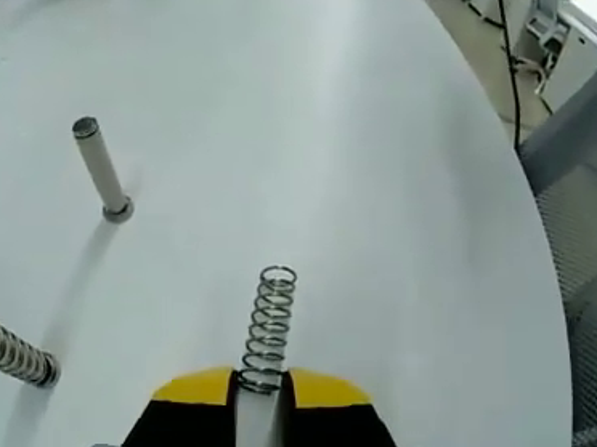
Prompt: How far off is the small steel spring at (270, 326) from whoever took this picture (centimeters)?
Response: 13

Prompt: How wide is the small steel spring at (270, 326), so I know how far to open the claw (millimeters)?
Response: 15

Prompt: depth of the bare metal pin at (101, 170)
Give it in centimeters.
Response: 14

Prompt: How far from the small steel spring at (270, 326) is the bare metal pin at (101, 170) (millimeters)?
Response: 99

